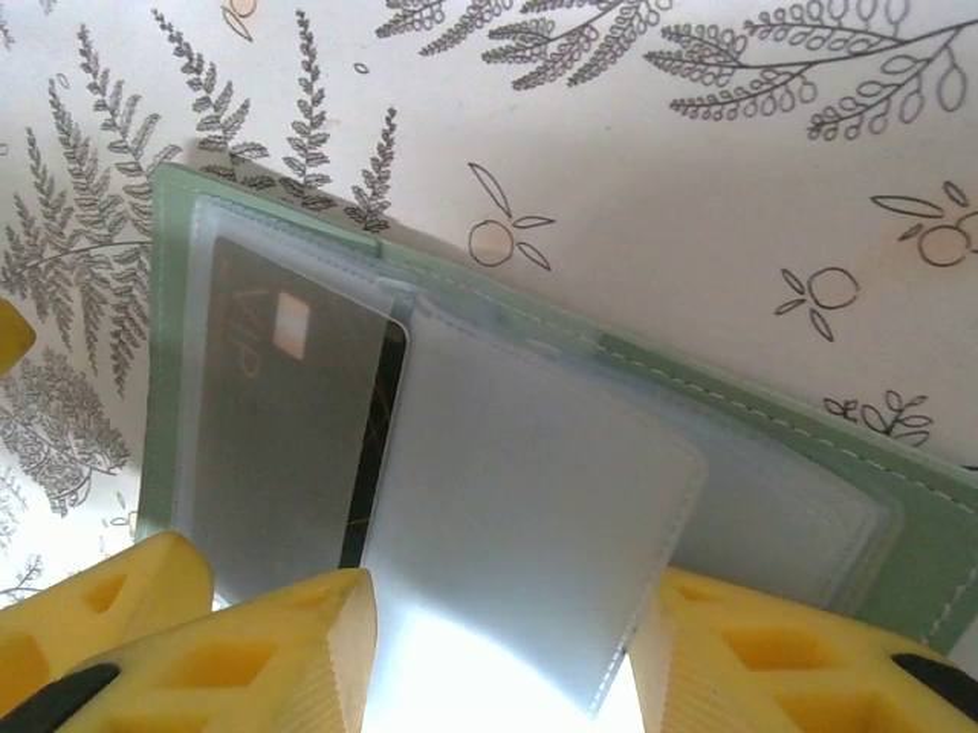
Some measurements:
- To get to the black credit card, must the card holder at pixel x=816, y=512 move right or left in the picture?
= left
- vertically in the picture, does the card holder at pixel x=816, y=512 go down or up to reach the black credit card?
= up
